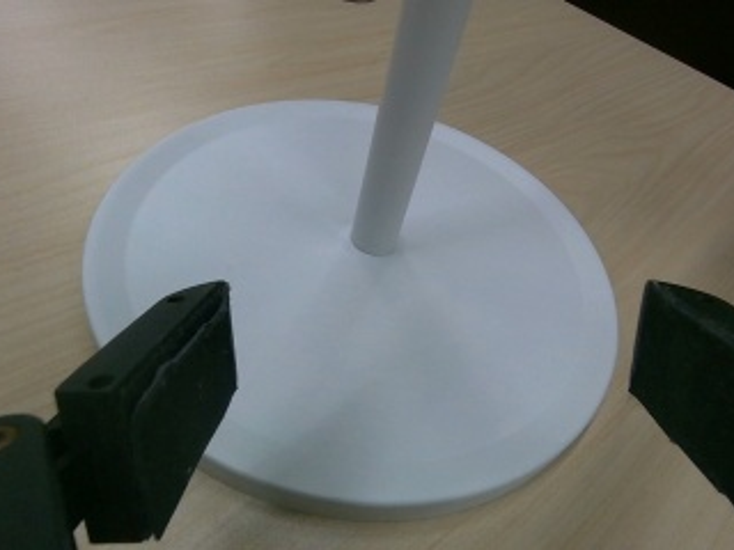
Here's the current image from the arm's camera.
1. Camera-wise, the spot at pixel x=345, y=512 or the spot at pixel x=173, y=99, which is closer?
The spot at pixel x=345, y=512
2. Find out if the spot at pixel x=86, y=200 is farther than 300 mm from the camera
No
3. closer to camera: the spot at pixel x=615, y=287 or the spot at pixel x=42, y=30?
The spot at pixel x=615, y=287
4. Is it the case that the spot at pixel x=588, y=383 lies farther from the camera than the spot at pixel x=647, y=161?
No
